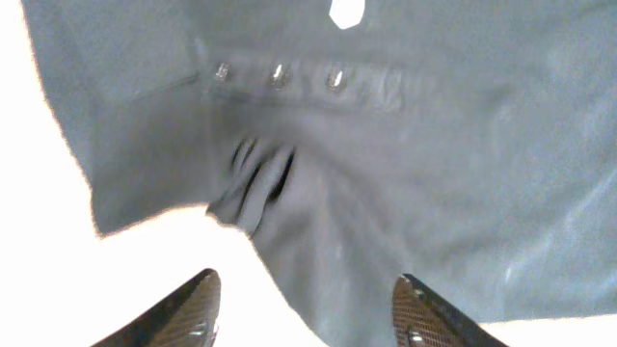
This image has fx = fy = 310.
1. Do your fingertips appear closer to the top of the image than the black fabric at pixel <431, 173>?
no
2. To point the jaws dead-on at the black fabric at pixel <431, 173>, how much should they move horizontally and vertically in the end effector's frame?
94 mm to the right / 33 mm down
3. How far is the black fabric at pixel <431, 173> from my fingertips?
177 mm
